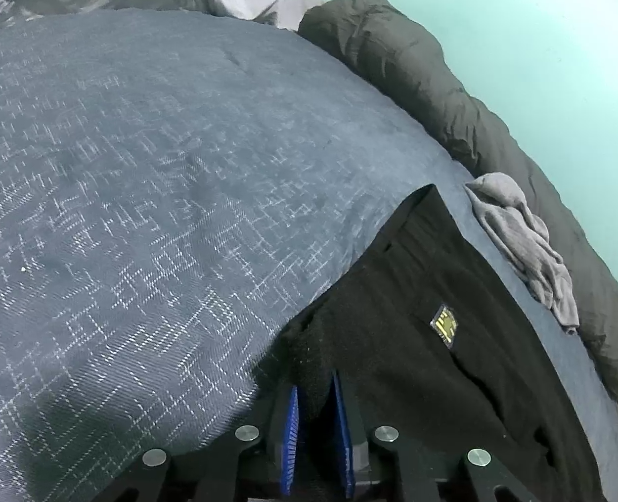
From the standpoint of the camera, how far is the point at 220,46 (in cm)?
39.3

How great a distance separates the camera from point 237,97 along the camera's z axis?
11.62 inches

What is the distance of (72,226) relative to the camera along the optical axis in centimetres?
11.6

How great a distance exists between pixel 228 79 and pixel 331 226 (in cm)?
23.6

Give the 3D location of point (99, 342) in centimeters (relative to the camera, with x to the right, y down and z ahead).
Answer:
(-8.5, 3.3, 9.8)

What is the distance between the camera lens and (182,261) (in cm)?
14.4

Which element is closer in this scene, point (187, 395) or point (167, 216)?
point (187, 395)

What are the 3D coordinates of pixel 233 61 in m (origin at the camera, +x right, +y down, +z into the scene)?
(-0.110, -0.283, 0.376)

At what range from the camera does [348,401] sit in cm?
9.3

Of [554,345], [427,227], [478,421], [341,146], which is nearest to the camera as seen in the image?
[478,421]

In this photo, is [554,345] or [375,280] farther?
[554,345]

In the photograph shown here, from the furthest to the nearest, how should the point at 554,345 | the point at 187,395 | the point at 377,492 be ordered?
the point at 554,345 → the point at 187,395 → the point at 377,492

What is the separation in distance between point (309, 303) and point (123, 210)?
0.12 metres

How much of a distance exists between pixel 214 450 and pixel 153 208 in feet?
0.43

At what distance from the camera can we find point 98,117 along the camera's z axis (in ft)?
0.54

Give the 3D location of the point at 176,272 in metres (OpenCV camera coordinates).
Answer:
(-0.064, 0.009, 0.139)

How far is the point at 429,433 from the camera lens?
0.15 meters

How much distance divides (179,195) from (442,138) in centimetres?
74.1

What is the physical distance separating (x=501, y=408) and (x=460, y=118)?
0.72m

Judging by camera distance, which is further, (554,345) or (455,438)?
(554,345)

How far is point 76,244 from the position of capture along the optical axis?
0.11m

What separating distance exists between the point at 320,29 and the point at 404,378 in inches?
34.09

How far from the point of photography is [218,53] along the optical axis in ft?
1.22
